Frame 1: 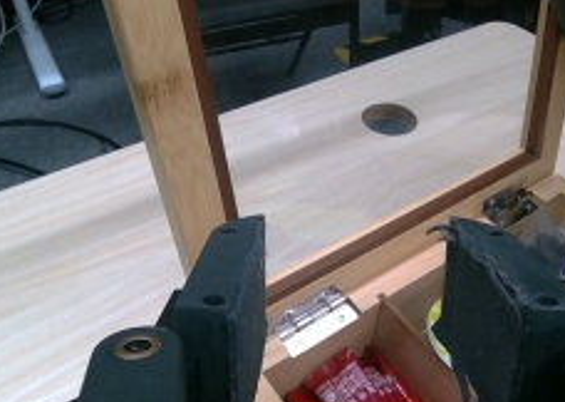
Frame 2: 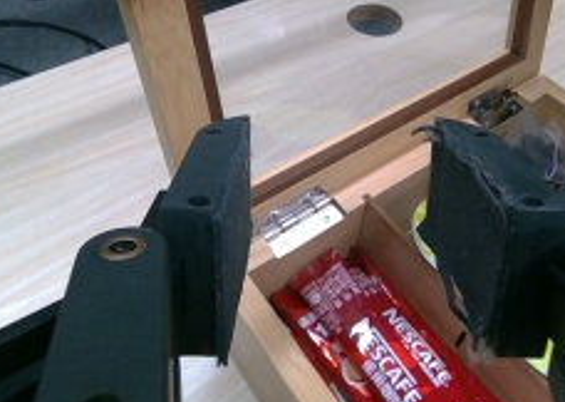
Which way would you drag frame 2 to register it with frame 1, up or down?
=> down
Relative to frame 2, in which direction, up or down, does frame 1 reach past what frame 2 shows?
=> up
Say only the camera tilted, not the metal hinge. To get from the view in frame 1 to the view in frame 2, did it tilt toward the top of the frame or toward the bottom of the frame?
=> toward the bottom of the frame
